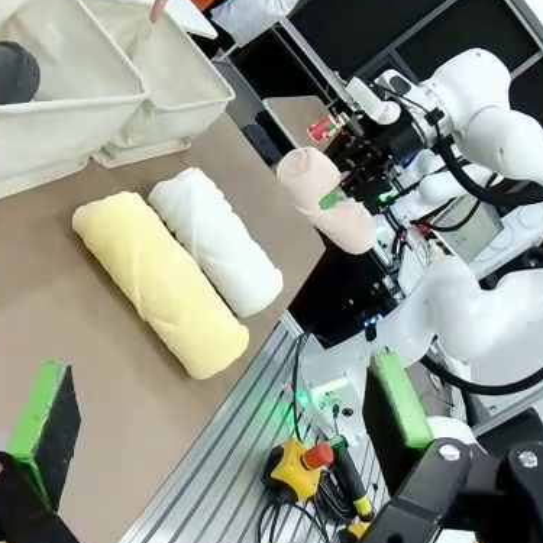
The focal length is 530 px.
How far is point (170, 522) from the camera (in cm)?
58.3
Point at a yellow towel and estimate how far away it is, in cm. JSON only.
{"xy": [154, 271], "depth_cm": 52.8}
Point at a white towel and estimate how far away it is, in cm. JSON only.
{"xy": [187, 201], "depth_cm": 66.7}
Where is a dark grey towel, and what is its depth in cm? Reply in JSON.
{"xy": [0, 71], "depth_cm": 49.7}
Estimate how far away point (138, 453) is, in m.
0.44
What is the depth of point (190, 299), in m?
0.53
